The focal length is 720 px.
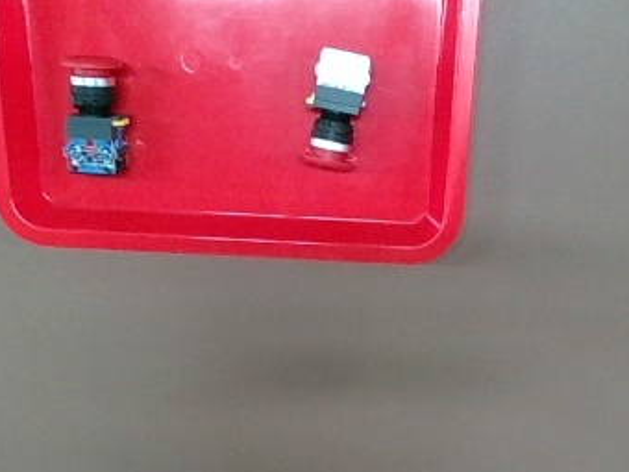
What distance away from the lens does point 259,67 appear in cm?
52.7

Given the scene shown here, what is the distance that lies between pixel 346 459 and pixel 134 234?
249 millimetres

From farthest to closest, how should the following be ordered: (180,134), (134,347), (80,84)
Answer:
1. (134,347)
2. (180,134)
3. (80,84)

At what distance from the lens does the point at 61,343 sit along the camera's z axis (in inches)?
22.93

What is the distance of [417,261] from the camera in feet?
1.707

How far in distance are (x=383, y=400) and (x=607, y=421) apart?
7.35 inches

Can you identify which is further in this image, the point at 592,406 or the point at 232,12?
the point at 592,406

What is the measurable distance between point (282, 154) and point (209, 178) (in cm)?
5.7

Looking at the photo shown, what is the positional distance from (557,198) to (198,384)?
31.6 centimetres

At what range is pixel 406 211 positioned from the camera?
53.9 centimetres

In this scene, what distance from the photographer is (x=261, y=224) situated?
0.541 m

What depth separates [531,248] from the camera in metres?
0.537

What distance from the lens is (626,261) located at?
1.747ft

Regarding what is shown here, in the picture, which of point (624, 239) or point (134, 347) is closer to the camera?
point (624, 239)

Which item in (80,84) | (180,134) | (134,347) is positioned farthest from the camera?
(134,347)

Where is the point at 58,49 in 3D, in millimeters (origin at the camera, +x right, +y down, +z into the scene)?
(-177, -129, 536)

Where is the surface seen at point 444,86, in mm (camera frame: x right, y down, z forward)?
(92, -103, 506)

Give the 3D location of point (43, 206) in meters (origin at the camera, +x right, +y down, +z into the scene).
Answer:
(-0.198, -0.020, 0.553)

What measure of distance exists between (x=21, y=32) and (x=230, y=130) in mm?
154

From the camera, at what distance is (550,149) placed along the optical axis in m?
0.520

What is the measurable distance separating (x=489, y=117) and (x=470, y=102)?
35mm

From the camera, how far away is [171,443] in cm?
59.3

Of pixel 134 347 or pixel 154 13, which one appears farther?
pixel 134 347
